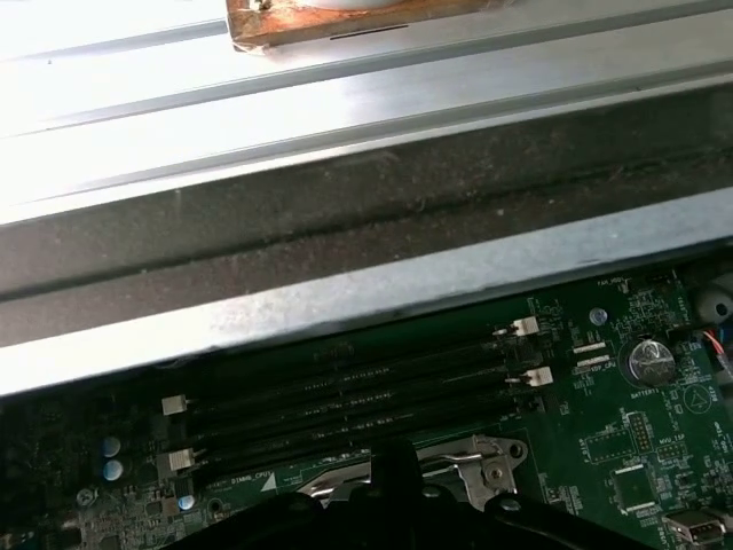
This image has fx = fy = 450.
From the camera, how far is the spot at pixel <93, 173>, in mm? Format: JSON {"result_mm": 230}
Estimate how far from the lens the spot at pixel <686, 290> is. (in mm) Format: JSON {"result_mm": 206}
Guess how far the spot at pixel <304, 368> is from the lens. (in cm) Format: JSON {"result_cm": 19.4}
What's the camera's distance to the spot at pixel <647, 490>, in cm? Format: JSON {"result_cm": 18.9}
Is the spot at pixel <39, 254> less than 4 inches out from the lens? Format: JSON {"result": true}
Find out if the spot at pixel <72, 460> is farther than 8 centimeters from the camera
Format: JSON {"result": true}
